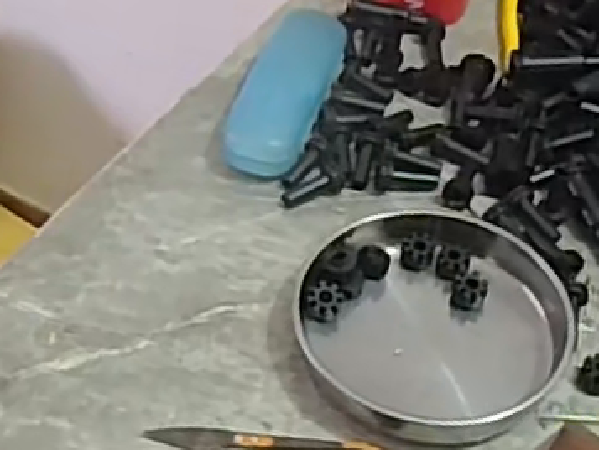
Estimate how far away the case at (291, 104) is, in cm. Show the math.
Edge pixels: (322, 11), (246, 174)
Real size: about 11.6 cm
Size in pixels = sqrt((322 - 246)^2 + (174 - 11)^2) = 180 px
Focal length: about 1030 px
Distance = focal length * real size / size in pixels = 1030 * 11.6 / 180 = 66.4 cm
